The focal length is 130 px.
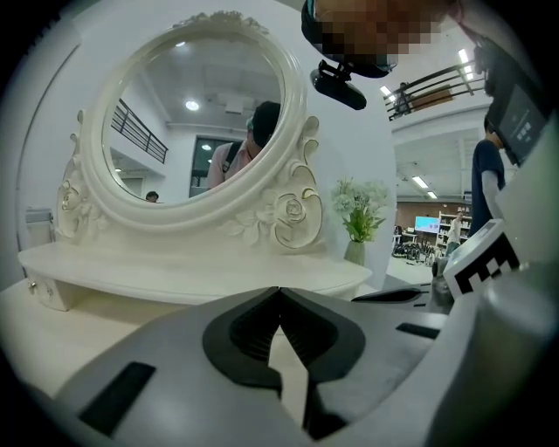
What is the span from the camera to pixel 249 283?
15.5cm

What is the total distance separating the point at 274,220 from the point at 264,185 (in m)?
0.068

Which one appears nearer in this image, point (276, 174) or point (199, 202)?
point (199, 202)

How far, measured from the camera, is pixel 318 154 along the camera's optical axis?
1.047ft

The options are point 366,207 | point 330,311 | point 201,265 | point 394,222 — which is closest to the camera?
point 330,311

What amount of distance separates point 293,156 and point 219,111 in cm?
372.4

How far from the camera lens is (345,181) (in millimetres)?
258

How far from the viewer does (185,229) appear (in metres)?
0.194

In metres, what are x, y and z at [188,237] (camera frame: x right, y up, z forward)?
(-0.158, -0.026, 0.203)

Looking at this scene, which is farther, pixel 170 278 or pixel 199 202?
pixel 199 202

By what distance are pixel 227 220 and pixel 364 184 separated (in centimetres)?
27.1

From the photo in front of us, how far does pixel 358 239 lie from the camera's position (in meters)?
0.282

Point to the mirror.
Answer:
(196, 113)

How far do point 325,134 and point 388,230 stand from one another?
529mm

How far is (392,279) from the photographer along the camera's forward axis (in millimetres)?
2056

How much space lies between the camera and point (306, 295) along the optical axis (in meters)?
0.088

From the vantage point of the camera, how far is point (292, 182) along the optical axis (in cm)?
26.3

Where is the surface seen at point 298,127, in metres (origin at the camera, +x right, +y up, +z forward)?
(0.041, 0.204, 0.241)
